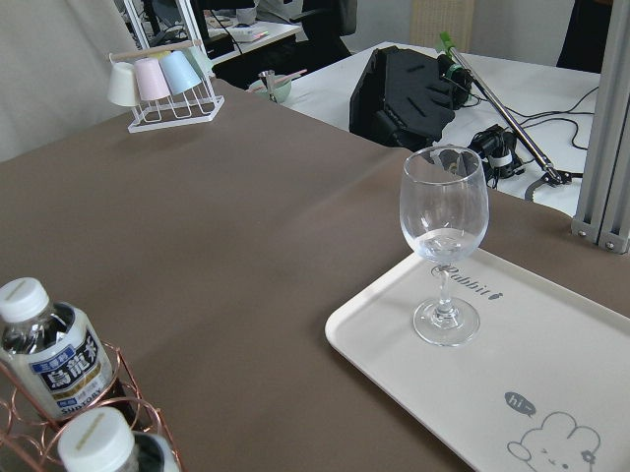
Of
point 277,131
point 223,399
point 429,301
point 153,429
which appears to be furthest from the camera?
point 277,131

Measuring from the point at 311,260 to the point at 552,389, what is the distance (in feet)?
1.07

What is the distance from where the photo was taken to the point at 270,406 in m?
0.46

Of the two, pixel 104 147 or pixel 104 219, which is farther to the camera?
pixel 104 147

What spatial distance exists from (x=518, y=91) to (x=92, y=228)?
1.03m

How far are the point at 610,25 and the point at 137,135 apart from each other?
102.2 centimetres

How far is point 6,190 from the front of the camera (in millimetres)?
1030

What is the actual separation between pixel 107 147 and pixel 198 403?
2.755 ft

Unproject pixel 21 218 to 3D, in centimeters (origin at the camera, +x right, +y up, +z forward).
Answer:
(-58.6, 3.1, 90.2)

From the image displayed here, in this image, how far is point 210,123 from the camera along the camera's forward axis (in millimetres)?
1108

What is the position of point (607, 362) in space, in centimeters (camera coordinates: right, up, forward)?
(27.1, -11.9, 42.1)

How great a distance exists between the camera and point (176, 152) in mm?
1007

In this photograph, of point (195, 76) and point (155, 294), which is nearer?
point (155, 294)

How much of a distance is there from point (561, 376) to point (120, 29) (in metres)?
1.86

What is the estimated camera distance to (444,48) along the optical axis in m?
1.27

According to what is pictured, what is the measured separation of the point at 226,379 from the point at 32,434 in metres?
0.21

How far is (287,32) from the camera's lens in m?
2.20

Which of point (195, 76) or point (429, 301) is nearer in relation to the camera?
point (429, 301)

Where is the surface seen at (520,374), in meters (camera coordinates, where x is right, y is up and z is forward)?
(0.193, -0.132, 0.430)

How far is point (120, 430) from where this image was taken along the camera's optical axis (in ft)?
0.72

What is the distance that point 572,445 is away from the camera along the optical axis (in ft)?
1.22

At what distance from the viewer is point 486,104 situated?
3.699 ft

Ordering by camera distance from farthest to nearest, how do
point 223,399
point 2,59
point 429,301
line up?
point 2,59
point 429,301
point 223,399
